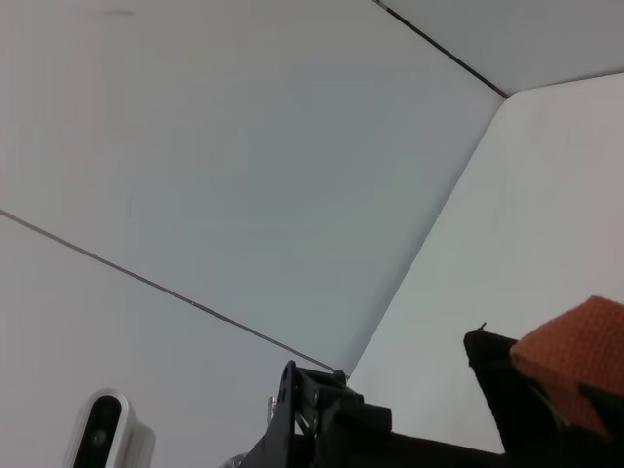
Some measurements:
In the real scene, the point at (501, 99) and the point at (225, 169) are separated by 363 millimeters, point to point.
The camera sees the point at (457, 251) at a depth of 651 millimeters.
The range from the camera to the point at (63, 354) is 662 millimeters.
The depth at the point at (105, 179) is 649 millimeters.
The point at (135, 241) lies at roughly 667 millimeters from the camera.
The point at (219, 432) lies at a distance from the point at (135, 241) of about 257 millimeters.
The point at (219, 432) sits 726 millimeters from the camera.
